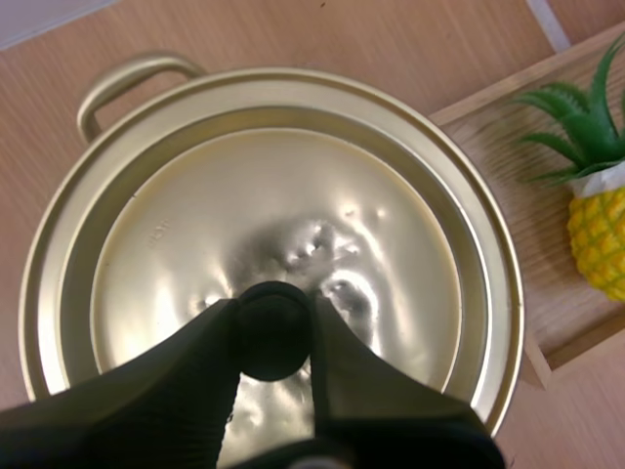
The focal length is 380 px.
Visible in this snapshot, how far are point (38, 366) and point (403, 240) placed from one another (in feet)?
0.451

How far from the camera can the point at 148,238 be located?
14.3 centimetres

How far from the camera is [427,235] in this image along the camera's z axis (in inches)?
5.82

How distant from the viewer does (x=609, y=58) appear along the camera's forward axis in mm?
175

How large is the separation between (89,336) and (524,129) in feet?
0.815

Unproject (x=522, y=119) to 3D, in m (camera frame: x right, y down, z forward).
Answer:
(0.123, -0.069, 0.228)

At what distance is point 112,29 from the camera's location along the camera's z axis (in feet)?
0.733

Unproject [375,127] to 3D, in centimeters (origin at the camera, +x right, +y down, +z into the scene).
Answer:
(2.1, -3.9, 14.0)

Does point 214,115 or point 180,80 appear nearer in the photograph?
point 214,115

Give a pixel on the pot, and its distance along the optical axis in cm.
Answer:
(410, 264), 14.7 cm

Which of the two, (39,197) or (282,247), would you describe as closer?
(282,247)

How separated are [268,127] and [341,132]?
1.10 inches

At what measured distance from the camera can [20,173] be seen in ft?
0.694

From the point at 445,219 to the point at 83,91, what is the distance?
0.703 feet

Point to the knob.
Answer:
[271,328]

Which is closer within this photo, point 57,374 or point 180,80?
point 57,374

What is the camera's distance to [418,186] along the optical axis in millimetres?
146

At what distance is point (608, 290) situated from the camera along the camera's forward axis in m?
0.191

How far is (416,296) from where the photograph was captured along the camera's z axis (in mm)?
148
